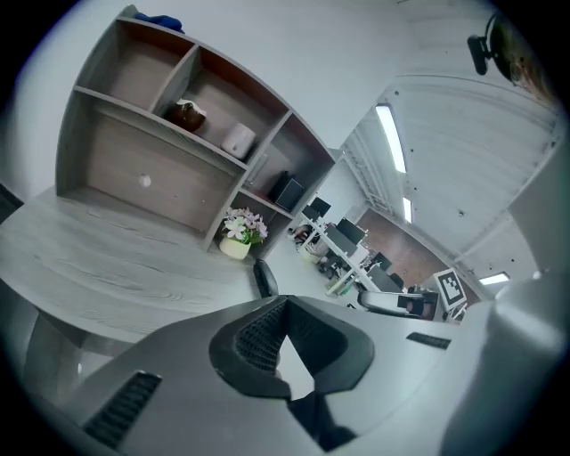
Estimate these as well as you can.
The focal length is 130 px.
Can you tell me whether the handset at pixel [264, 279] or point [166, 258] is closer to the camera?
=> Point [166, 258].
